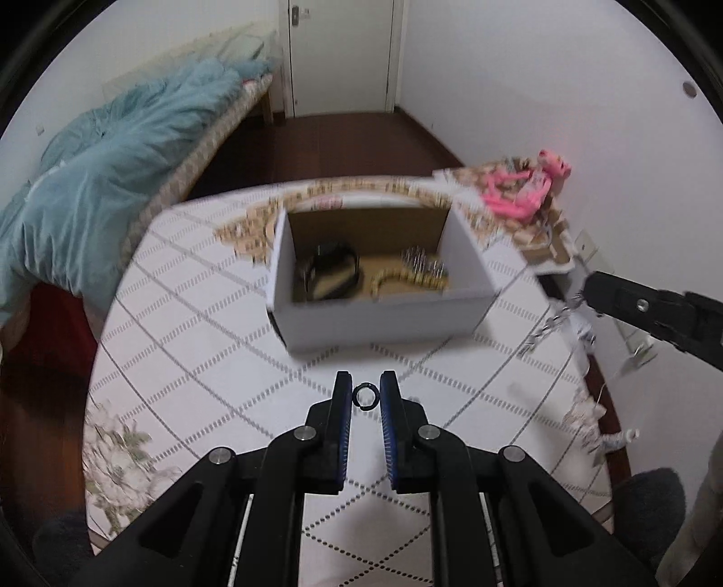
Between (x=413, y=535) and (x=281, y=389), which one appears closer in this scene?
(x=413, y=535)

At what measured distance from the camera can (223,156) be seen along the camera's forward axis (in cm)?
142.6

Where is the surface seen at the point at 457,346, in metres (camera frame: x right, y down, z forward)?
(0.090, 0.037, 0.253)

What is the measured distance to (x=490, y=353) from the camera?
0.814 ft

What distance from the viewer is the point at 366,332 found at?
228 millimetres

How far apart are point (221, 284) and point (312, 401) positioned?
0.171m

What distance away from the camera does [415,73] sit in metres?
1.415

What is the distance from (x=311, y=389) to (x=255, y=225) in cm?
23.9

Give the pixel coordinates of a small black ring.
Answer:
(365, 396)

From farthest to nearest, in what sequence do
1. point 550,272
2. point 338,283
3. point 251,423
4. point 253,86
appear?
point 253,86
point 550,272
point 338,283
point 251,423

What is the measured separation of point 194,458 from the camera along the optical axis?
0.178 m

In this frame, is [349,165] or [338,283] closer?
[338,283]

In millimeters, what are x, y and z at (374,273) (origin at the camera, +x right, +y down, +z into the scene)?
(12, -36, 298)

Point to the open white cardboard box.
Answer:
(384, 316)

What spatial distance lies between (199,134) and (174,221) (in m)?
0.402

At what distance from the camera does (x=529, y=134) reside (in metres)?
0.728

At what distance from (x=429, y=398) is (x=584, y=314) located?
0.786 meters

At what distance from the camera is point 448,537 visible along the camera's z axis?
0.135 ft

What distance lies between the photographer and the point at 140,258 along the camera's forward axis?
1.007ft

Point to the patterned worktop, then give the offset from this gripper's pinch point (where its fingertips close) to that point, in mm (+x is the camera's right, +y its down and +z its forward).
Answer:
[226, 361], offset (-127, 16, 102)
